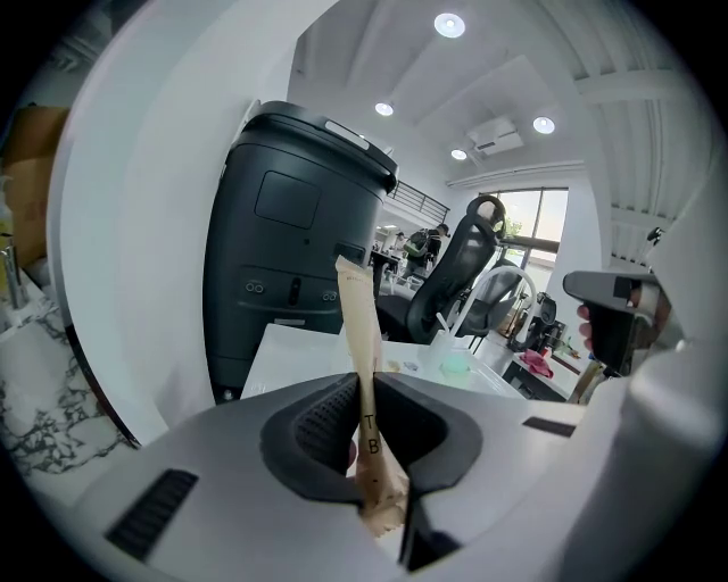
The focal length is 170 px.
Is it the case that the point at column 453, row 219 is closer to the camera than the slim beige tube at pixel column 362, row 331?
Answer: no
What's the camera's distance to the point at column 364, row 327? Round it.
Answer: ~4 in
how far apart the point at column 391, row 198 and the slim beige tube at pixel column 362, row 331
Round it.
Answer: ~263 in
Which sits closer to the camera, the point at column 391, row 198 or the point at column 308, row 224, in this frame?
Answer: the point at column 308, row 224
